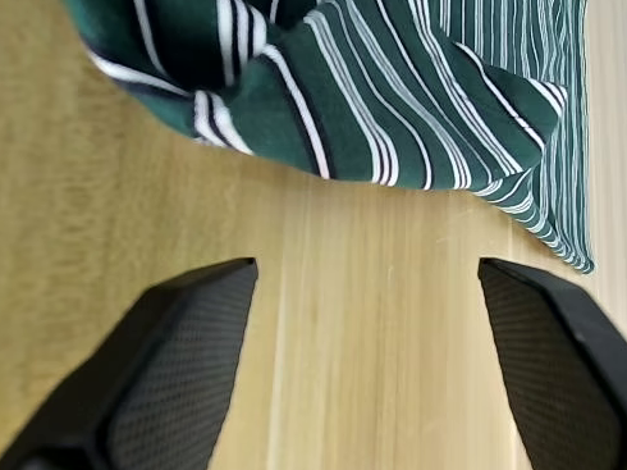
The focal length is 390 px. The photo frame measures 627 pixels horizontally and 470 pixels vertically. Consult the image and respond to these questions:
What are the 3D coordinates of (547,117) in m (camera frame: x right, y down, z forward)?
(0.126, -0.063, 0.205)

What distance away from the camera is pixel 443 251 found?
0.216m

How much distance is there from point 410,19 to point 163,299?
0.536 feet

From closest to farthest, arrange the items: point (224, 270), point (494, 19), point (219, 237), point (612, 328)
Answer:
point (612, 328), point (224, 270), point (219, 237), point (494, 19)

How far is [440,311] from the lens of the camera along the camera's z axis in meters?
0.211

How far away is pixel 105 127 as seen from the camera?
0.105 m

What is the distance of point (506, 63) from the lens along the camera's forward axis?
26.4cm

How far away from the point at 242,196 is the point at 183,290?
62 millimetres

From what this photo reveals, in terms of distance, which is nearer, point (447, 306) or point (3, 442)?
point (3, 442)

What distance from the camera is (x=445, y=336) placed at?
0.697ft

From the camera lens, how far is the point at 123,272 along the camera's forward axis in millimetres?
107

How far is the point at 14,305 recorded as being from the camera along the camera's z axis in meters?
0.093

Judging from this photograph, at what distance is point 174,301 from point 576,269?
1.313ft

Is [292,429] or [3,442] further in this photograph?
[292,429]

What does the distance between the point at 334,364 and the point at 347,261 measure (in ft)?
0.139

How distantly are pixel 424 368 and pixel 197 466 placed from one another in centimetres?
15.1

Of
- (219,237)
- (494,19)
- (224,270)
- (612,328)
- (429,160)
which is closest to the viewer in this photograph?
(612,328)

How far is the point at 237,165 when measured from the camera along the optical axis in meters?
0.128

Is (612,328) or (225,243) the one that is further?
(225,243)

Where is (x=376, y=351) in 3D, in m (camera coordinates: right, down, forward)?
(0.029, 0.053, 0.175)

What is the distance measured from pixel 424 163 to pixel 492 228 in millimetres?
111

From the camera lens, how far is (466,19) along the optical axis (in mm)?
228

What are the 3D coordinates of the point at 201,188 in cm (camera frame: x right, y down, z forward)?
(-3.4, -1.4, 12.0)
